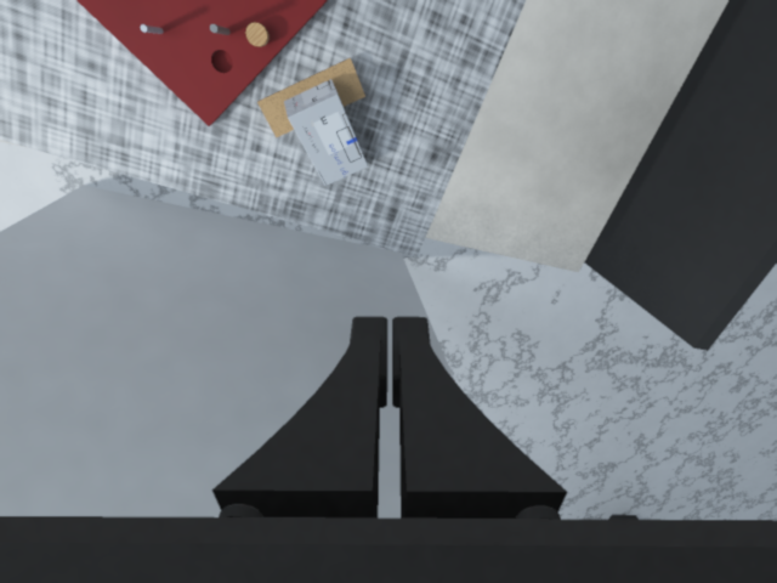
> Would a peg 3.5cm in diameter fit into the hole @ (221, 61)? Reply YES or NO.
NO.
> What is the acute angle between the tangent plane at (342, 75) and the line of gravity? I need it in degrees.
90
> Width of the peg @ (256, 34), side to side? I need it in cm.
1.6
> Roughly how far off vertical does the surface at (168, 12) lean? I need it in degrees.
90
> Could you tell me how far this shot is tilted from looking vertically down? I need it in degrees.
31
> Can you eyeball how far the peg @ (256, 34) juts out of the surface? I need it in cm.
1.5
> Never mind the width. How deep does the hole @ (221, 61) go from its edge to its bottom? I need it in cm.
1.0
